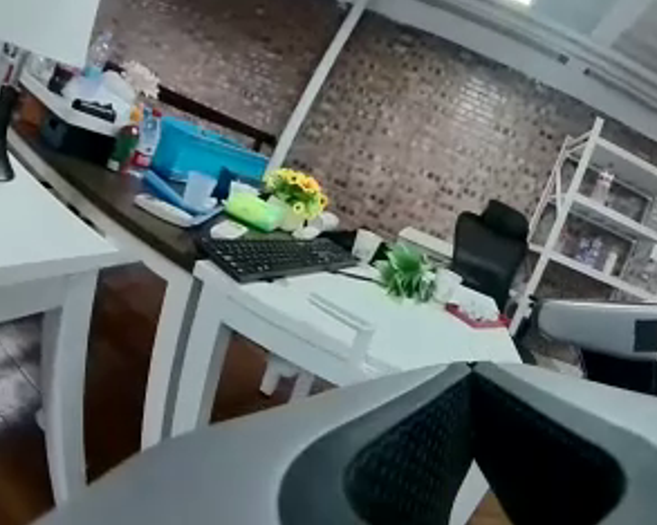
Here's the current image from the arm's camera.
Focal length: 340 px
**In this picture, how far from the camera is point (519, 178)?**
2.37 m

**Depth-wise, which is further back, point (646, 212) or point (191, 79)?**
point (191, 79)

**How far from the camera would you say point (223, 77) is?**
3.12 m

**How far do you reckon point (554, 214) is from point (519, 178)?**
0.43 m

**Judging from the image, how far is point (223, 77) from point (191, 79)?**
0.38 m

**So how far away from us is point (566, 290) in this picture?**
2.37 m

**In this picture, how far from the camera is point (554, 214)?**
2.29 m

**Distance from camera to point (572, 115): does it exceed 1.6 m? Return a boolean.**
true

